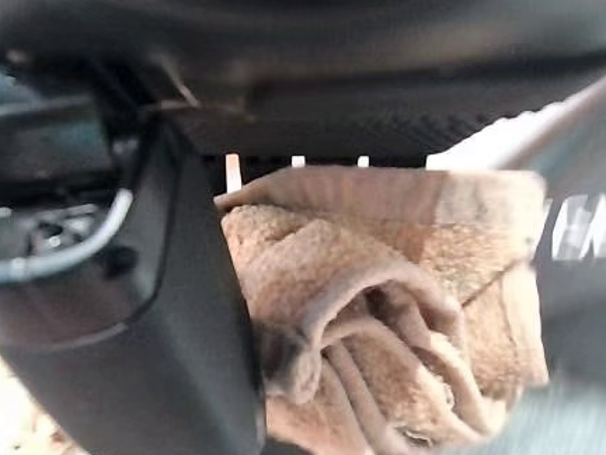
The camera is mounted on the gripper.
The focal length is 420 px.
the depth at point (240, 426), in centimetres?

7.8 centimetres.

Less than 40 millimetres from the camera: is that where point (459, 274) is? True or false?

False.

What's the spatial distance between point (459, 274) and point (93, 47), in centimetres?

8.7 centimetres.

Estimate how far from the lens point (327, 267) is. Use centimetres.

8.7 centimetres.

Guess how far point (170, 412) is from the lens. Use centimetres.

6.7 centimetres.

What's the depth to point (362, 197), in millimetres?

101 millimetres.

